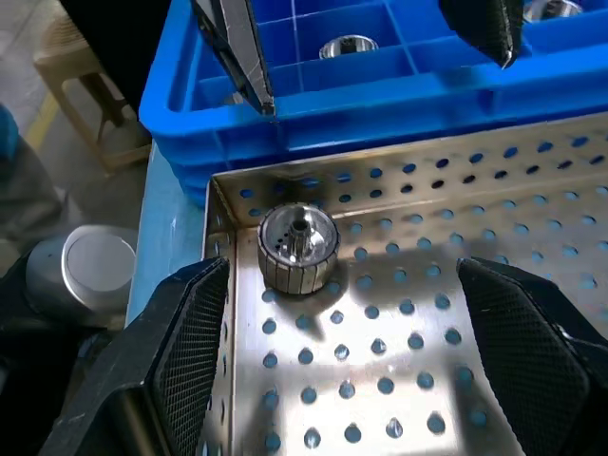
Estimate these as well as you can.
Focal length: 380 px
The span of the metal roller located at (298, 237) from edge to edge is 32 mm.
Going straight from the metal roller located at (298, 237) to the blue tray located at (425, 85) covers 78 mm.
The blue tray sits 147 mm from the camera.
